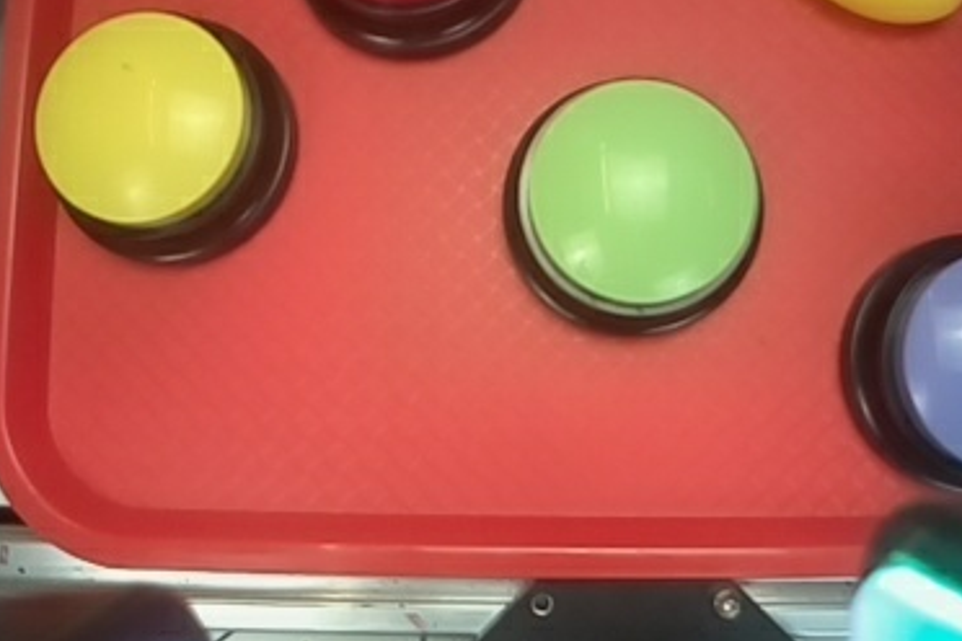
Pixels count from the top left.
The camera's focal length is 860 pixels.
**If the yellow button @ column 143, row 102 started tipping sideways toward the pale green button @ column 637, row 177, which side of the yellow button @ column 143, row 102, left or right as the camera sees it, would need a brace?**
right

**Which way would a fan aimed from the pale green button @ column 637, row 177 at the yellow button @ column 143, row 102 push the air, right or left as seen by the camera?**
left

